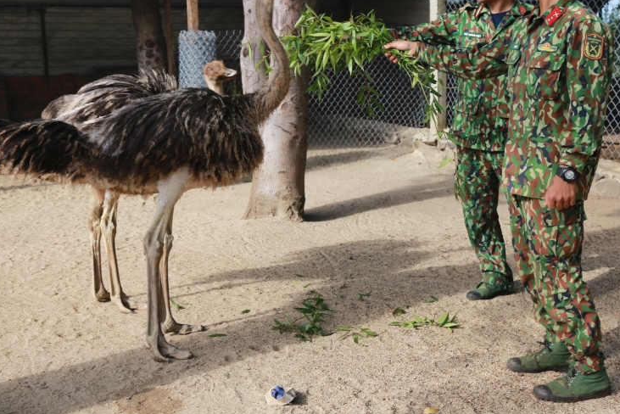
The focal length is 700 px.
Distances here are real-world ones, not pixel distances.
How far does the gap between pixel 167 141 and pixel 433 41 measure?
1.68 metres

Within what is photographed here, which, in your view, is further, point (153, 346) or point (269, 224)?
point (269, 224)

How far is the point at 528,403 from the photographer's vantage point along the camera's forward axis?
3265 millimetres

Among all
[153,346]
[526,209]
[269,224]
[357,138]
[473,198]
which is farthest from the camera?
[357,138]

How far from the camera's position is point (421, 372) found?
3592 millimetres

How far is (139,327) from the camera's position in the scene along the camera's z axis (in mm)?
4283

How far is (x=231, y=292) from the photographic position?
4867mm

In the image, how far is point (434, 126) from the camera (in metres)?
9.60

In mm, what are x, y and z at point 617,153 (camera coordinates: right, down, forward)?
(3865, -670, 8915)

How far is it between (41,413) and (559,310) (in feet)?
7.76

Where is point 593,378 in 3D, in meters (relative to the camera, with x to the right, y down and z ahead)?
(1.27, 0.77, 3.21)

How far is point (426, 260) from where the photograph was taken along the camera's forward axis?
214 inches

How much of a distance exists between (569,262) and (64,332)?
285cm

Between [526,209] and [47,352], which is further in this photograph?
[47,352]

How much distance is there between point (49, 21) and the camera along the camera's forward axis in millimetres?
12041

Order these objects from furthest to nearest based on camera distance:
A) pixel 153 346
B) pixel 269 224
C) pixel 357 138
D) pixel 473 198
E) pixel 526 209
pixel 357 138
pixel 269 224
pixel 473 198
pixel 153 346
pixel 526 209

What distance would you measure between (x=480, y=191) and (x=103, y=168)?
227cm

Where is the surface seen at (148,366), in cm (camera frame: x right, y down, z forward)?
(-85, 84, 372)

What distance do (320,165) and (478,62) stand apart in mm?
5814

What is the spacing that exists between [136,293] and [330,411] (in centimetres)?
211

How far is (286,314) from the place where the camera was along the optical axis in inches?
174

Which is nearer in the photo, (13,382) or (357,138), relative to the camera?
(13,382)

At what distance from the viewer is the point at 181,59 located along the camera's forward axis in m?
7.52
